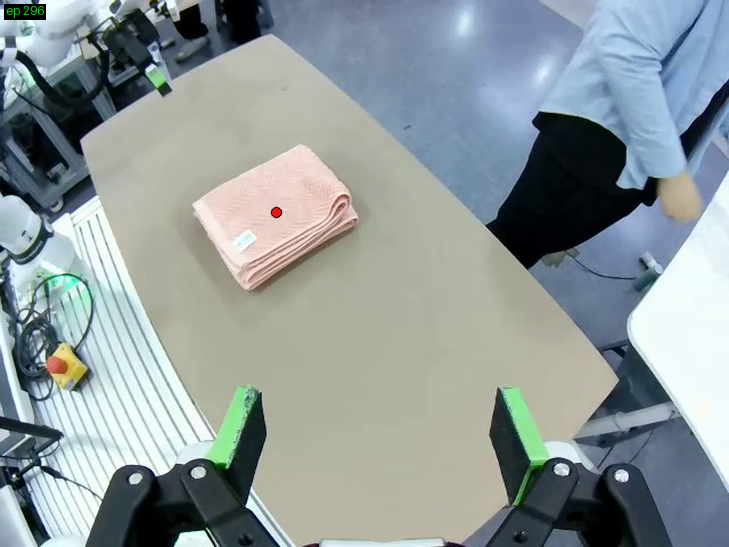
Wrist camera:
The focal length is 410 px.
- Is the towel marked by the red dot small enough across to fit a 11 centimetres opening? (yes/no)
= no
